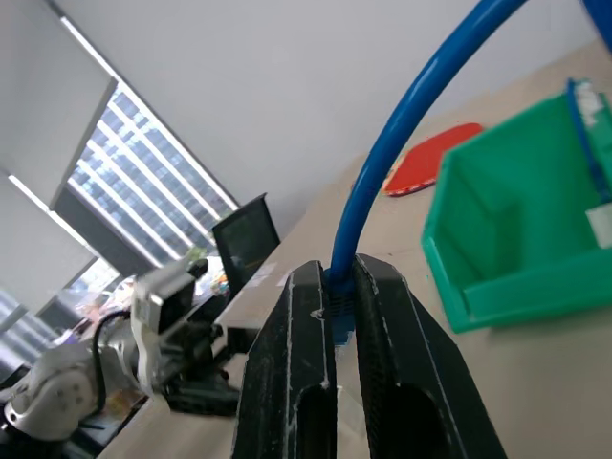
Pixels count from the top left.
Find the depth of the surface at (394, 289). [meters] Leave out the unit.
0.076

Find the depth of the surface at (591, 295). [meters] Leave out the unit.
0.197

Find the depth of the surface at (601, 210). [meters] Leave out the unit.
0.207

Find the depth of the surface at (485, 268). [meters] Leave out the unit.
0.284

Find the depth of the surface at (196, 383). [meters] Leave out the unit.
0.278

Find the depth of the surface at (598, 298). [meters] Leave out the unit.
0.196

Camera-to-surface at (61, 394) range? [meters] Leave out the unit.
0.307

